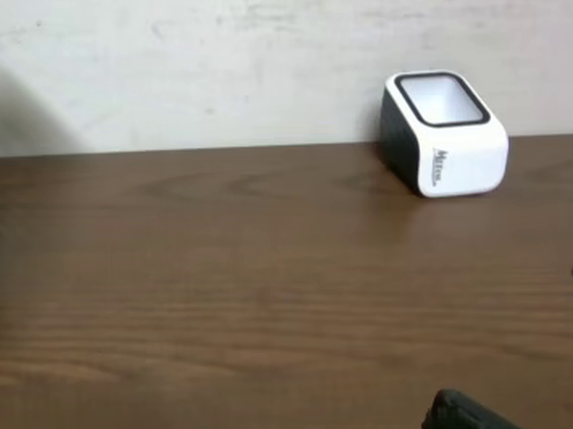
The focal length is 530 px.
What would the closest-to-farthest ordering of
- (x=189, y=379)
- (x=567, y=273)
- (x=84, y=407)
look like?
1. (x=84, y=407)
2. (x=189, y=379)
3. (x=567, y=273)

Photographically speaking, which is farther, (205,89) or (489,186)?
(205,89)

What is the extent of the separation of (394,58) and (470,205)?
0.189 metres

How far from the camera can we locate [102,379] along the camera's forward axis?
30.1cm

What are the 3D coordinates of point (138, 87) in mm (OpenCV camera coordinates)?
(-165, -140, 565)

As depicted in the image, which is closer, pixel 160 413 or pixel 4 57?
pixel 160 413

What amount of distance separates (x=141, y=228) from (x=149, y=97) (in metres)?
0.188

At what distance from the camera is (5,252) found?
1.338 feet

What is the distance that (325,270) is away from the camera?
41.5cm

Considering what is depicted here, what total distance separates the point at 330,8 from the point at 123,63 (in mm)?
224

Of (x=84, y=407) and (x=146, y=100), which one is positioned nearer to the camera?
(x=84, y=407)

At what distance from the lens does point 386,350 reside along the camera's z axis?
1.128 ft

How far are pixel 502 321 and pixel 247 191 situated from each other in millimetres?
253

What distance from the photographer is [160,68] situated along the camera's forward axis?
559 millimetres

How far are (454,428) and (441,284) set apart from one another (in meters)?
0.331

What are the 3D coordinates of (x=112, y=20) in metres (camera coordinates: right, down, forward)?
(-0.181, -0.202, 0.527)

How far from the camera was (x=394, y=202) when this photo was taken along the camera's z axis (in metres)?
0.516

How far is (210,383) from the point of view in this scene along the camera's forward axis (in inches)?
12.11

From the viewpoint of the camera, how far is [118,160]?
0.577 m

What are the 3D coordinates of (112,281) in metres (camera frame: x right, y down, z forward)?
(-0.133, 0.051, 0.385)

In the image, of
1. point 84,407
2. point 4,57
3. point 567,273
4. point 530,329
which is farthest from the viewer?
point 4,57

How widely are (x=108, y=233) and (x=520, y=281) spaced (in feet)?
1.080

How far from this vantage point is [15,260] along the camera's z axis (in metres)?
0.400
